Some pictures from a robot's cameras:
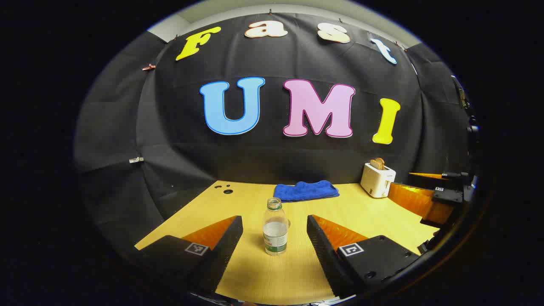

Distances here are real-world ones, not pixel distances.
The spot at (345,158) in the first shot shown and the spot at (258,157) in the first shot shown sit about 46 cm from each other.
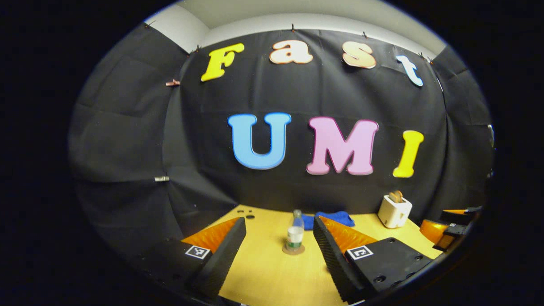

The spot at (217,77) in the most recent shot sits 81 cm from the camera.
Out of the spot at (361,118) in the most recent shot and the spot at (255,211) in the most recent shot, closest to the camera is the spot at (361,118) in the most recent shot.
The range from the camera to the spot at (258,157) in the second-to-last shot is 66 cm.
